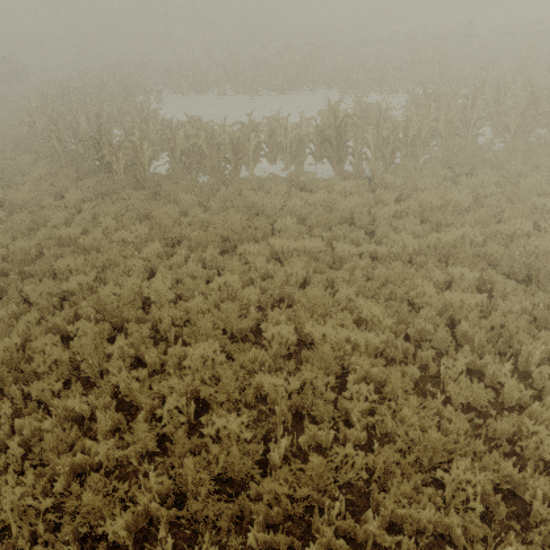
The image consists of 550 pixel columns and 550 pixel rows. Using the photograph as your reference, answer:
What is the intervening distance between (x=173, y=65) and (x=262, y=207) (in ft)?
98.8

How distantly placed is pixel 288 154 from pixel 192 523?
11.4 meters

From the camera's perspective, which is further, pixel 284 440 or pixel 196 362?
pixel 196 362

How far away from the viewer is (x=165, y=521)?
15.3 feet

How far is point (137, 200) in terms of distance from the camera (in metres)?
11.5

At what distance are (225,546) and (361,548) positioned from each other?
142cm

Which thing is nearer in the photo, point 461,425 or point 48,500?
point 48,500

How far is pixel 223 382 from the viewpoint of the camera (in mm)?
5996

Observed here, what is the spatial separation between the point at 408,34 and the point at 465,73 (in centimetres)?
1551

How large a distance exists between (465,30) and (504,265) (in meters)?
32.4

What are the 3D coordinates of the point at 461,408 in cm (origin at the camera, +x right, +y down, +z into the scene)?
(246, 178, 603)

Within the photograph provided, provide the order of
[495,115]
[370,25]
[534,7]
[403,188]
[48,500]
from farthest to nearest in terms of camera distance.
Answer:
[534,7], [370,25], [495,115], [403,188], [48,500]

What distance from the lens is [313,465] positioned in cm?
462

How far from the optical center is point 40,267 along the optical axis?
8815 millimetres

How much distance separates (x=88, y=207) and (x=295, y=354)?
308 inches

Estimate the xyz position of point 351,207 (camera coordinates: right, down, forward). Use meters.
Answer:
(1.82, -1.66, 10.39)

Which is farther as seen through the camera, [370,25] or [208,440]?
[370,25]

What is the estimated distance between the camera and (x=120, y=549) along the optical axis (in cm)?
458

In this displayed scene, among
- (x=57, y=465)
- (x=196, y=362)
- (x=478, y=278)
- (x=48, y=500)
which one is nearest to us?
(x=48, y=500)

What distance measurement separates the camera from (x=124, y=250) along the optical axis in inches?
375

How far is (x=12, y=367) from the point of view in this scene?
6700 millimetres
